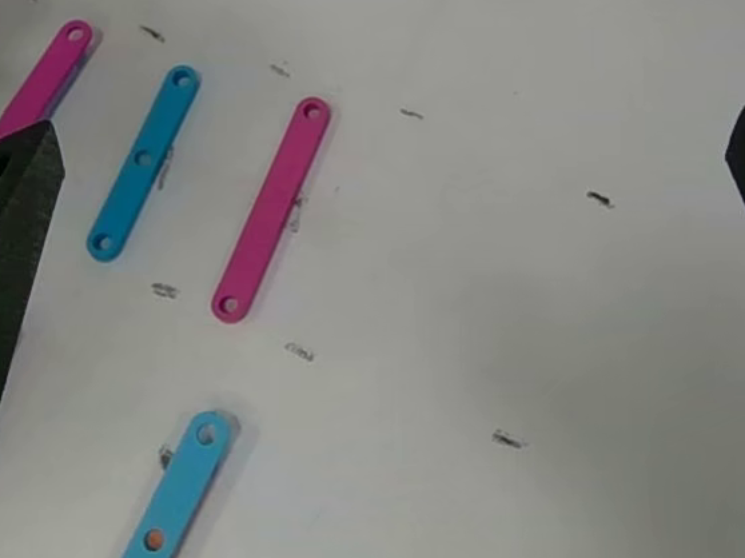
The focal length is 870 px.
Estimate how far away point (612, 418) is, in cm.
38.9
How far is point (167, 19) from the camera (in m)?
0.514
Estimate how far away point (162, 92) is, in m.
0.483
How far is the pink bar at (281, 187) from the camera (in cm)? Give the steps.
True size: about 12.8 cm
Edge pixels: (224, 320), (319, 99)
Apparent size = sqrt((319 - 224)^2 + (320 - 99)^2) = 241 px
Depth = focal length * true size / apparent size = 870 * 12.8 / 241 = 46.2 cm
